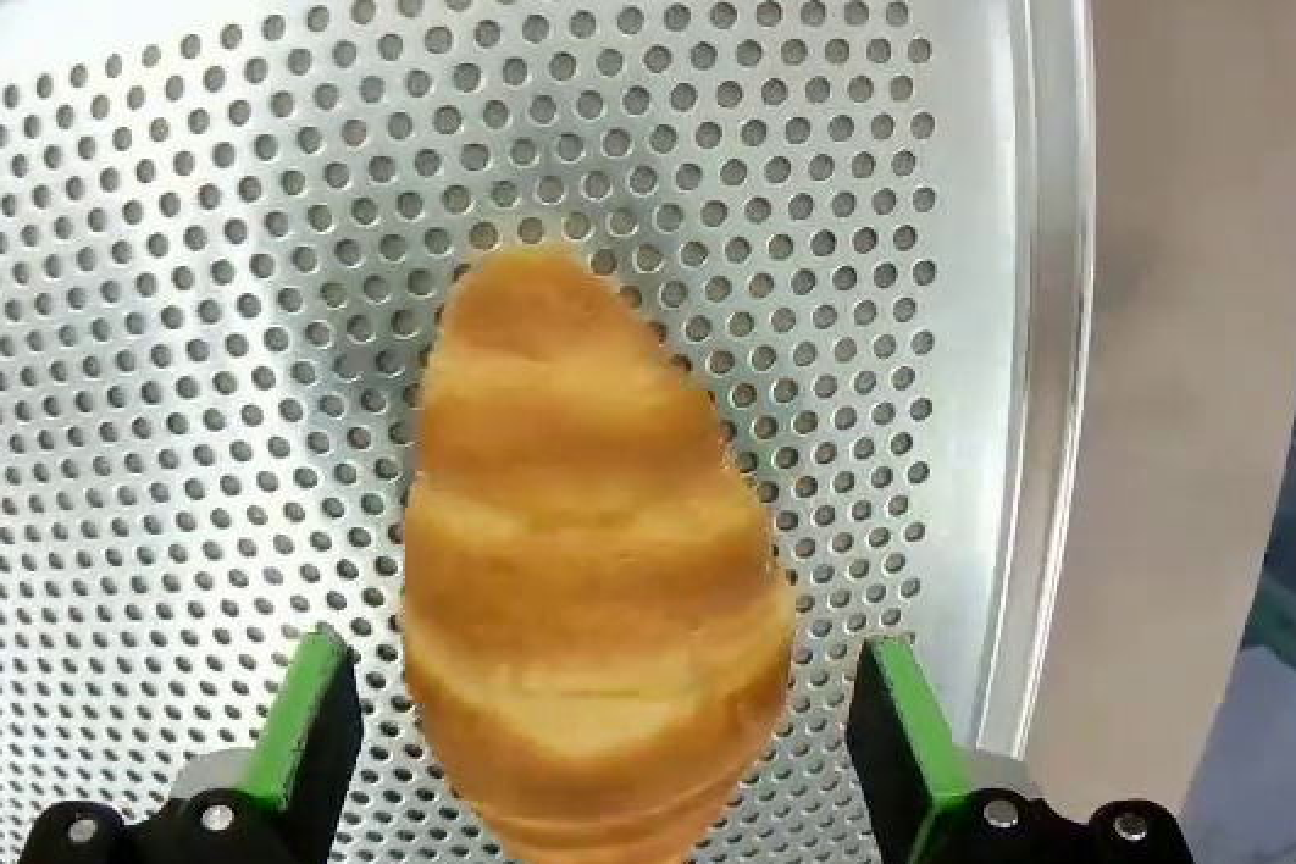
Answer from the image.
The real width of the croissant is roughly 64 millimeters.
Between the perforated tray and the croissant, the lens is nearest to the croissant.
